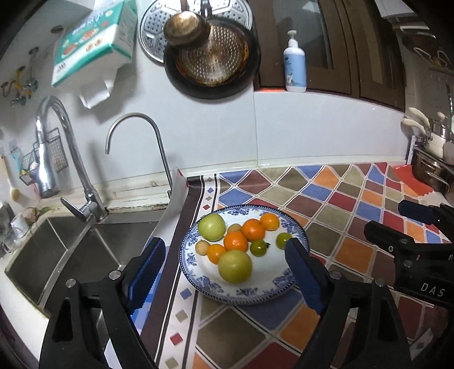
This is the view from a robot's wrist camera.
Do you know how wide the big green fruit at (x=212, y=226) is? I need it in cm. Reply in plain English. For the big green fruit at (x=212, y=226), the width is 4.7 centimeters.
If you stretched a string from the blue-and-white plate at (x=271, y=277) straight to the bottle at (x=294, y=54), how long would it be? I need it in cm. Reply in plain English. The 3D distance between the blue-and-white plate at (x=271, y=277) and the bottle at (x=294, y=54) comes to 50.9 centimeters.
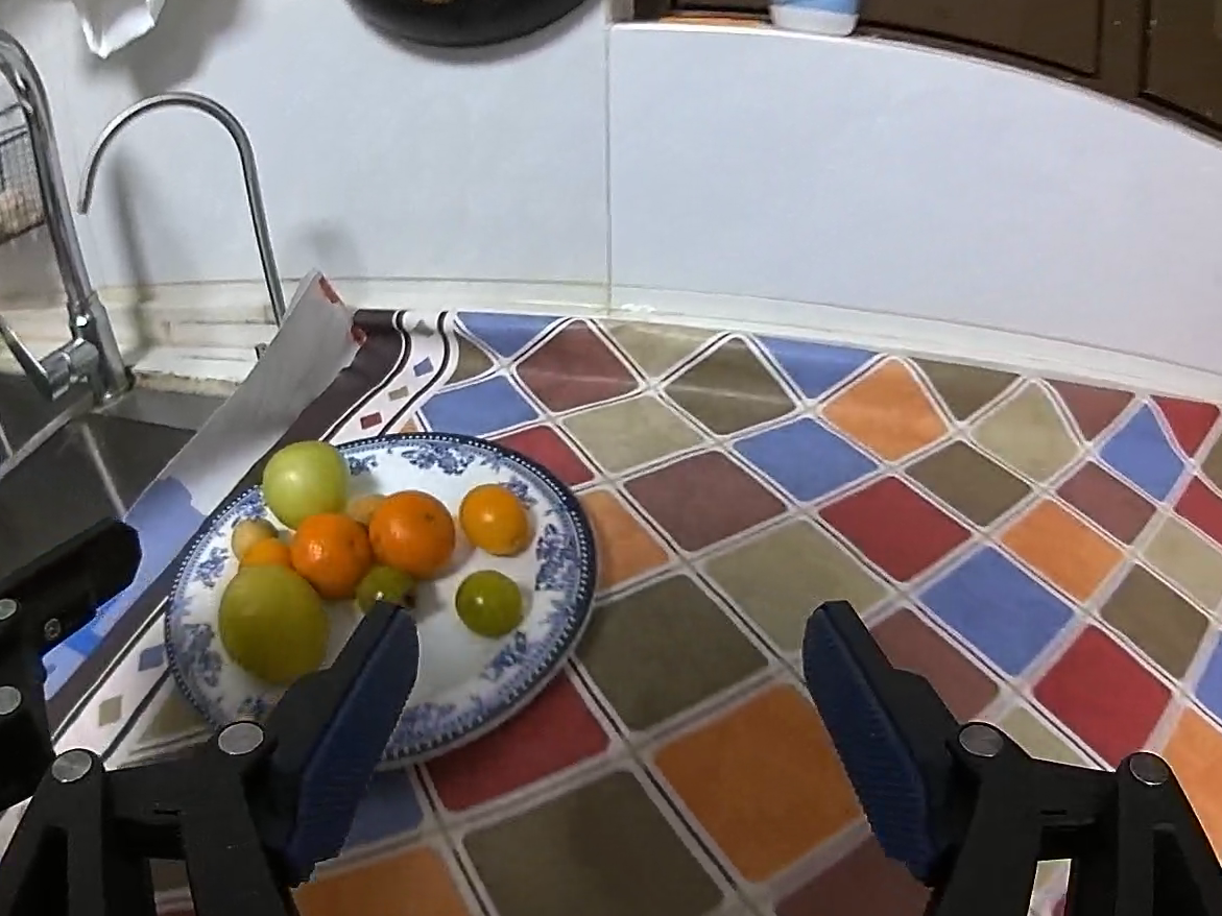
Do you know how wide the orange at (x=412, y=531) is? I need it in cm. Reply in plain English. For the orange at (x=412, y=531), the width is 4.1 centimeters.
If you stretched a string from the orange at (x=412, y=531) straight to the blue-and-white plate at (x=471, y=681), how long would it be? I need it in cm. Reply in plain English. The 3D distance between the orange at (x=412, y=531) and the blue-and-white plate at (x=471, y=681) comes to 7.8 centimeters.
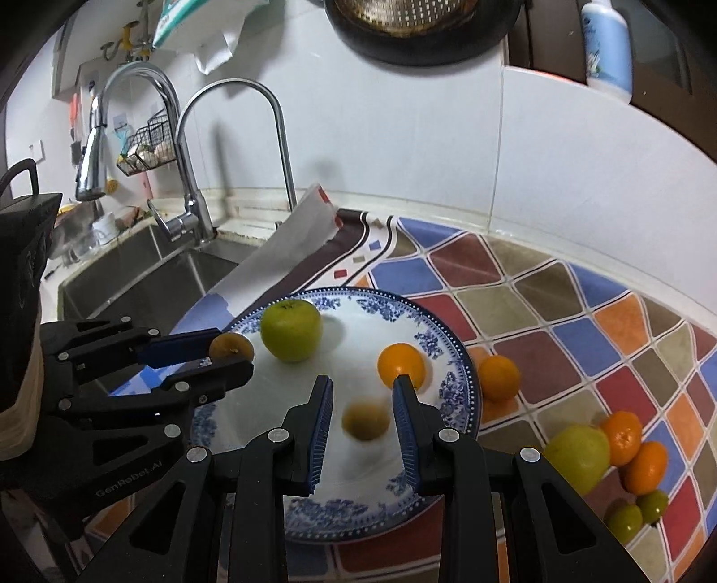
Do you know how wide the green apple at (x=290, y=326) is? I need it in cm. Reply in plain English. For the green apple at (x=290, y=326), the width is 4.8 centimeters.
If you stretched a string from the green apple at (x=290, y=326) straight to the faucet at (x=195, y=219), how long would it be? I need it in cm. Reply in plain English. The 3D distance between the green apple at (x=290, y=326) and the faucet at (x=195, y=219) comes to 40.4 centimeters.
